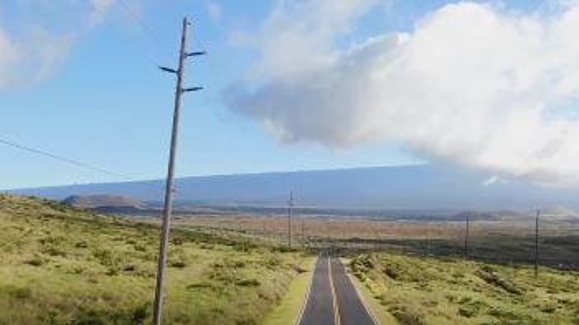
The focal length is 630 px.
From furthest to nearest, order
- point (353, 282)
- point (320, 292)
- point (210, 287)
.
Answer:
1. point (353, 282)
2. point (320, 292)
3. point (210, 287)

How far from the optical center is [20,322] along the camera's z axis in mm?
26296

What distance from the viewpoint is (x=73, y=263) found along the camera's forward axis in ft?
164

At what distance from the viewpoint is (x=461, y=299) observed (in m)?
57.1

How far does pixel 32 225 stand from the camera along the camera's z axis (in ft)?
247

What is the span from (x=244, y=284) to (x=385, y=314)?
38.5ft

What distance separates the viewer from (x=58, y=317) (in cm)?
2910

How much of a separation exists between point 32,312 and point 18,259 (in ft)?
65.4

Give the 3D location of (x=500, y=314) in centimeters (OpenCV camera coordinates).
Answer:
(1660, 1193, 4776)

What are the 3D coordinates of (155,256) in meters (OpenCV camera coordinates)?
(-13.00, 9.33, 62.10)

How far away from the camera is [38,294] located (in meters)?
34.0

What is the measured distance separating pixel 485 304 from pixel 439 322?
49.1ft

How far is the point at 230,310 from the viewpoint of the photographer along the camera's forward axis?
36.8m

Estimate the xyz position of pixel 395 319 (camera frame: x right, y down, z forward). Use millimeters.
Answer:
(7587, 11247, 43958)

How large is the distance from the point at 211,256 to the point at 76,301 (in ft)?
135

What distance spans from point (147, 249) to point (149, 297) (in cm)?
3136

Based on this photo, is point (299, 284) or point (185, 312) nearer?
point (185, 312)

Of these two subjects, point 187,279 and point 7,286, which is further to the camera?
point 187,279

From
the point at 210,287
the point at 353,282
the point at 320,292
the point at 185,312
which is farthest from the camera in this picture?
the point at 353,282

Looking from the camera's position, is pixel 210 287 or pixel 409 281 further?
pixel 409 281

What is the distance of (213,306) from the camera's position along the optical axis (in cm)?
3783

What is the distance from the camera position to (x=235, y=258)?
7596 centimetres

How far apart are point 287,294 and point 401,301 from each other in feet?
32.2
